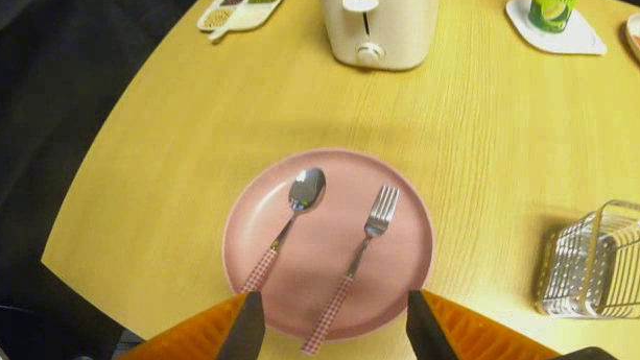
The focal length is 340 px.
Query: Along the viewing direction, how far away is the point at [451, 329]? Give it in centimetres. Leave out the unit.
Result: 10.9
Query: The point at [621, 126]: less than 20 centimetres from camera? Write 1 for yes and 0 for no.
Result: 0
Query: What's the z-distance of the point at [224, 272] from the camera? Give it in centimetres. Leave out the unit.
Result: 30.8
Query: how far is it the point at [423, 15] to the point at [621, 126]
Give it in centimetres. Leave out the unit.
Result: 28.8
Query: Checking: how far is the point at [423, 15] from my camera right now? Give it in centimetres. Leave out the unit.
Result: 31.8
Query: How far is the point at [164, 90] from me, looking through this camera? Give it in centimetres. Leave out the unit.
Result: 50.3
